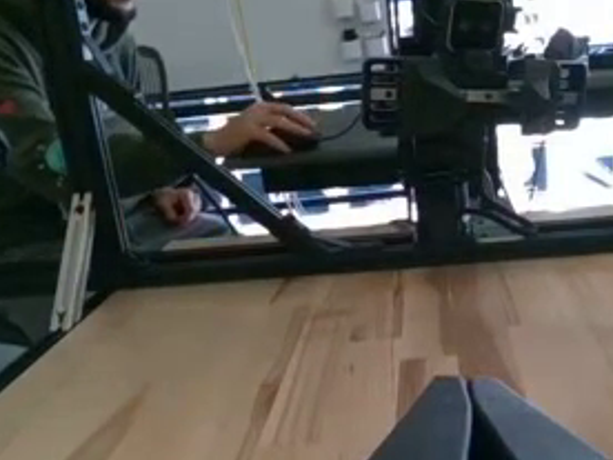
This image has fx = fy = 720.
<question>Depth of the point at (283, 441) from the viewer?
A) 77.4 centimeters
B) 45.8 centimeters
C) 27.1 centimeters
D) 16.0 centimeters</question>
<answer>B</answer>
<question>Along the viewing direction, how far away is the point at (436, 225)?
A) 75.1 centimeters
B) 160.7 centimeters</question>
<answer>A</answer>
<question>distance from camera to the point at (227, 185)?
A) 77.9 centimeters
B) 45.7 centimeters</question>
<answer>A</answer>
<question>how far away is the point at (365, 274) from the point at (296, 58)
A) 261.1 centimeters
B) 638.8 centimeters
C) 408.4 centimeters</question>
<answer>A</answer>
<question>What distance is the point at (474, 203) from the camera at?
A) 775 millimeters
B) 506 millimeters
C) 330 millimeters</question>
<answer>A</answer>
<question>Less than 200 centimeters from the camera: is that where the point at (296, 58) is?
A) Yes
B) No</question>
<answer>B</answer>
